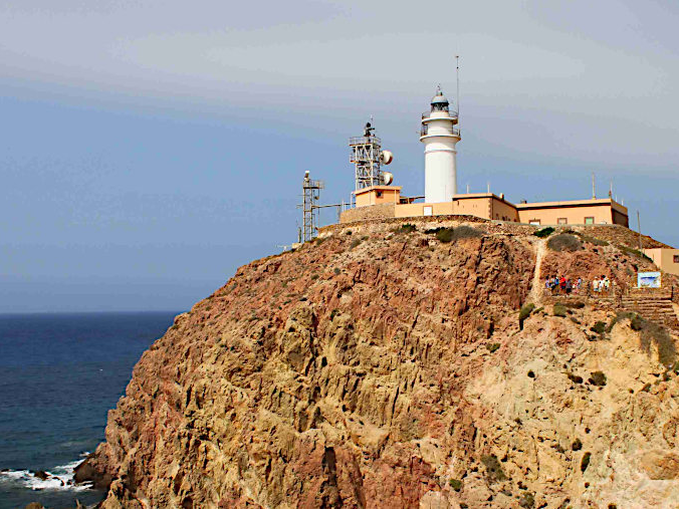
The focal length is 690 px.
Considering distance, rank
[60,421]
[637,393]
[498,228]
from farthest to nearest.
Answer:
1. [60,421]
2. [498,228]
3. [637,393]

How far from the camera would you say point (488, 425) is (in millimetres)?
31802

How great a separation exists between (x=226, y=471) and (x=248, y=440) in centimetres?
202

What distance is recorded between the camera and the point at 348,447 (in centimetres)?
3334

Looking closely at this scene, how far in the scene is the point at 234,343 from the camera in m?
36.7

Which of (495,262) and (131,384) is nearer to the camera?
(495,262)

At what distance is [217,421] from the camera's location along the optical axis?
35.2 m

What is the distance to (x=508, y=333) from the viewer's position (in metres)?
34.1

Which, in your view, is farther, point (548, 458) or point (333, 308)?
point (333, 308)

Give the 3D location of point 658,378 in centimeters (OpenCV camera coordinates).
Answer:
(1313, 513, 2770)

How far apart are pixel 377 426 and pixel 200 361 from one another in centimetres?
1082

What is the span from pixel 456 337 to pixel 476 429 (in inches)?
187

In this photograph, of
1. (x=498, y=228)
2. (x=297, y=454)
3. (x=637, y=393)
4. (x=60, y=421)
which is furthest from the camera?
(x=60, y=421)

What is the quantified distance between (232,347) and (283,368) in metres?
3.18

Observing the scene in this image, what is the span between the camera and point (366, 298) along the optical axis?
36385 mm

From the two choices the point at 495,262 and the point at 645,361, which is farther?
the point at 495,262

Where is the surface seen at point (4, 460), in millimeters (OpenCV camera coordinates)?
(-24742, 15257, 52633)

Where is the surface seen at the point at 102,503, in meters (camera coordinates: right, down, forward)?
(-13.67, 14.45, 40.87)

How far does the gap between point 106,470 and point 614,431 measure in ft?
115

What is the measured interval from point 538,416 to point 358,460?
8893 millimetres

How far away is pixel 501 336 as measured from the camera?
34.2m

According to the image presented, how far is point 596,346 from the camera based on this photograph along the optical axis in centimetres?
3064

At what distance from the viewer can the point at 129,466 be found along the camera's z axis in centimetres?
4123
